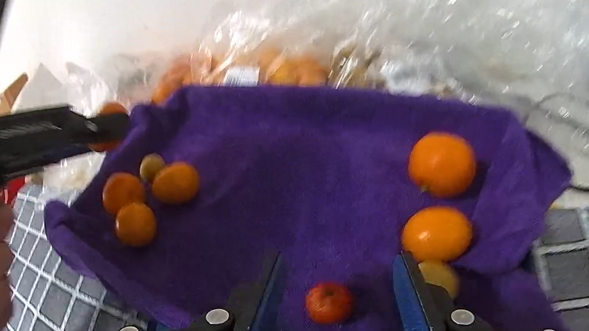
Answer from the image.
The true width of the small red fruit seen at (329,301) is 1 inch.
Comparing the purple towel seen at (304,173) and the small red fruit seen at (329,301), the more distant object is the purple towel.
